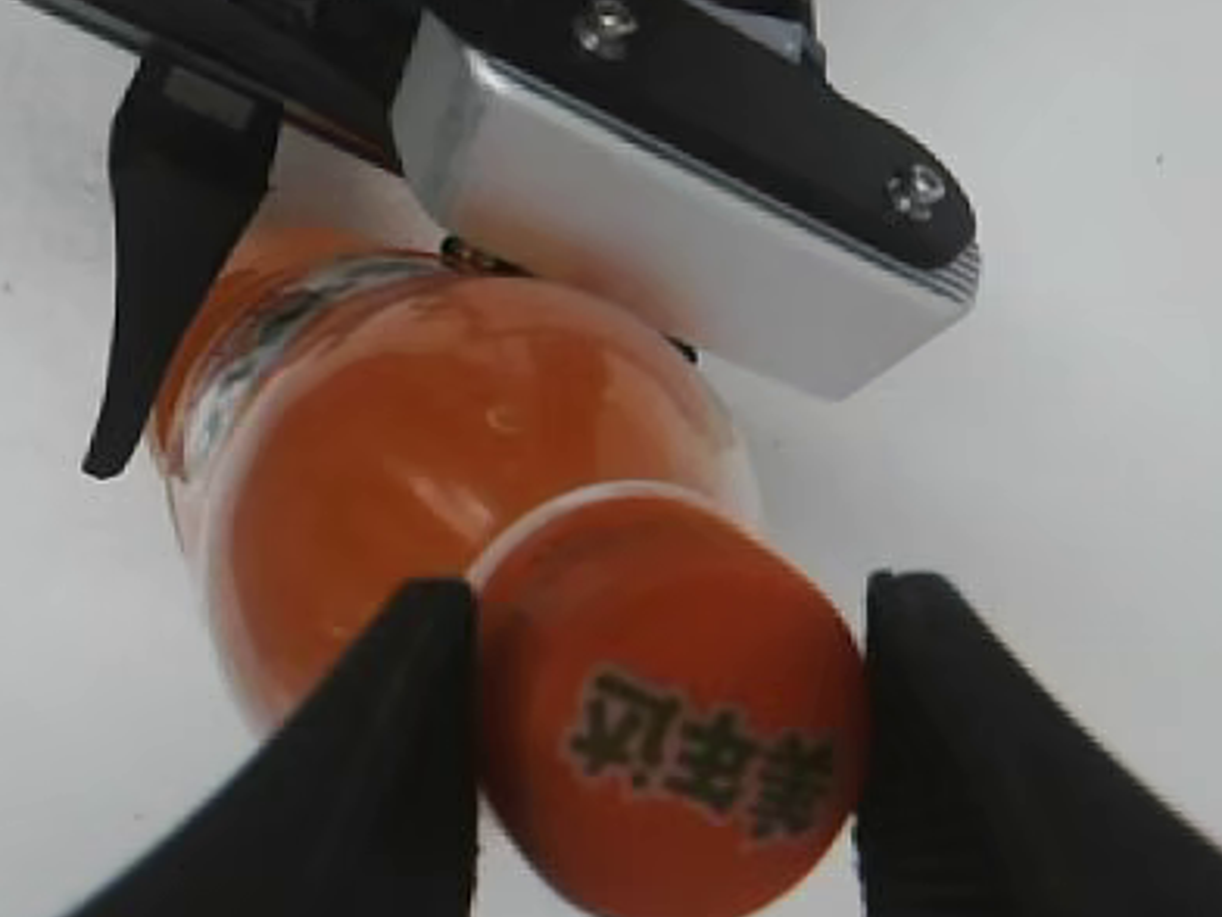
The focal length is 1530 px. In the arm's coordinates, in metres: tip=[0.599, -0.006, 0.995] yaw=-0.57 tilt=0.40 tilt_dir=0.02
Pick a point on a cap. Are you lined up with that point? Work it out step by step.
Cap: pixel (668, 743)
Where the gripper would land: (675, 692)
Offset right in the picture ≈ -0.005 m
Offset up in the picture ≈ 0.003 m
Picture right, in the arm's axes = (cos(yaw), sin(yaw)) = (cos(-0.57), sin(-0.57)) = (0.842, -0.540)
Picture up, in the arm's axes = (-sin(yaw), cos(yaw)) = (0.540, 0.842)
Move = offset right × picture right + offset up × picture up = -0.005 × (0.842, -0.540) + 0.003 × (0.540, 0.842) = (-0.003, 0.005) m
New position = tip + move = (0.599, -0.006) + (-0.003, 0.005) = (0.596, -0.001) m
Length of the move = √((-0.003)² + 0.005²) = 0.006 m
Lined up (within 0.02 m)? 0.006 < 0.02, so yes
